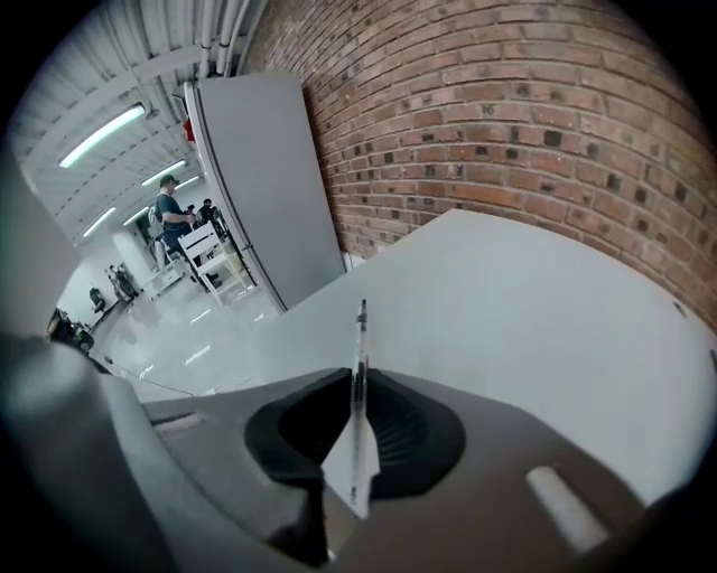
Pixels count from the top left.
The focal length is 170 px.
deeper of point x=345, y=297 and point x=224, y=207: point x=224, y=207
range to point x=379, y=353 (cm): 16.4
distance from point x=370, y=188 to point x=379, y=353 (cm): 78.5
